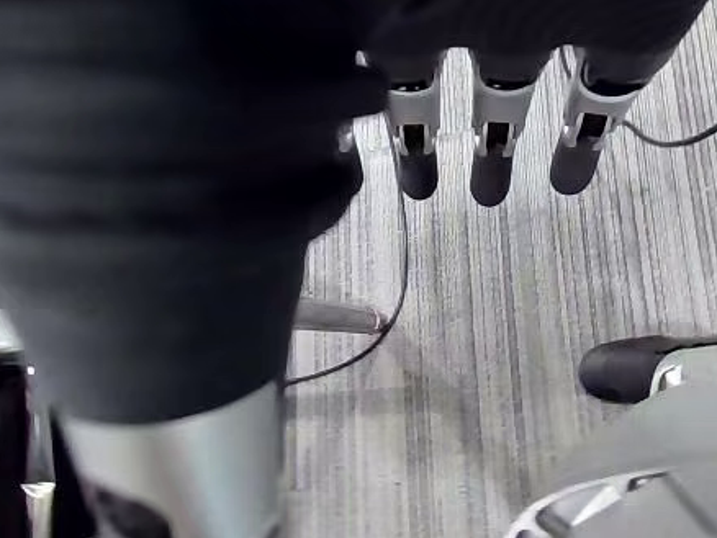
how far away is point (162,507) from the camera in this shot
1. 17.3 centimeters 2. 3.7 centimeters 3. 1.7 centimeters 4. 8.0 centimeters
4

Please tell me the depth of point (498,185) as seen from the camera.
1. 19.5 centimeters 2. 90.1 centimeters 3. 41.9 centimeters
1

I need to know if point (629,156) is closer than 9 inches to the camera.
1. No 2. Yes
1

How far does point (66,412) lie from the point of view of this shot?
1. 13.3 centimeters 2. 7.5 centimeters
2

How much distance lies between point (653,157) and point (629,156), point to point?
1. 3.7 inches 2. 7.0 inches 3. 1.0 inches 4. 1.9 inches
3

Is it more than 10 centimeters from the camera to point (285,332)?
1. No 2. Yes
1

